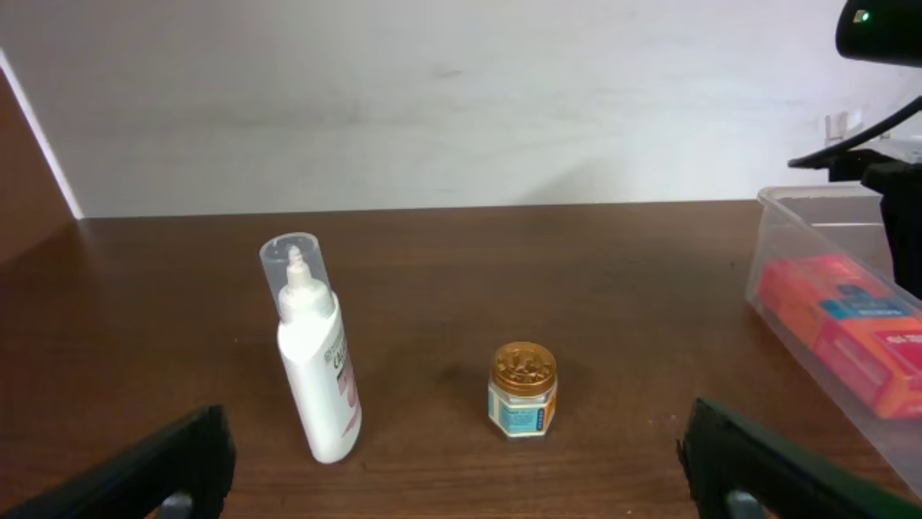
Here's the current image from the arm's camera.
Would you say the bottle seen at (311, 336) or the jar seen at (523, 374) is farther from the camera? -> The jar lies farther out.
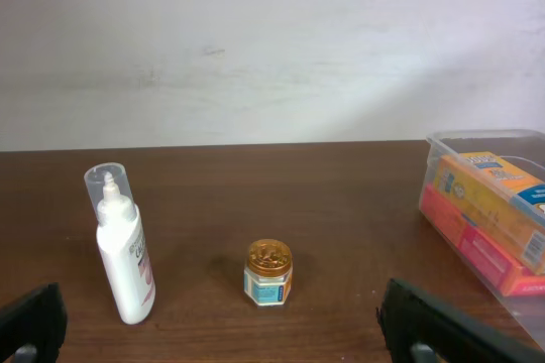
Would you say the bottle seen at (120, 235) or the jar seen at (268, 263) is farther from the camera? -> The jar lies farther out.
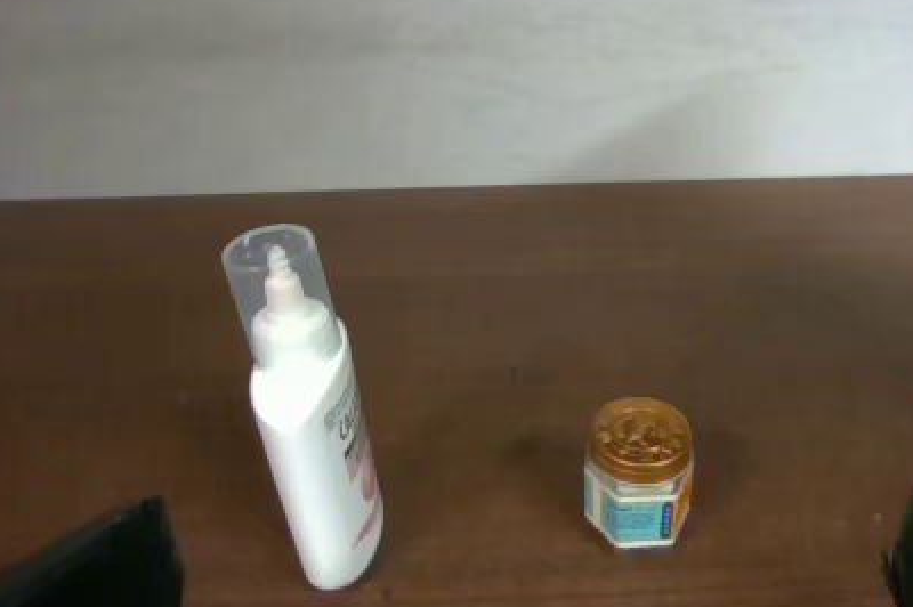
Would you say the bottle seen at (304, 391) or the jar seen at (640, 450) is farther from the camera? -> The jar lies farther out.
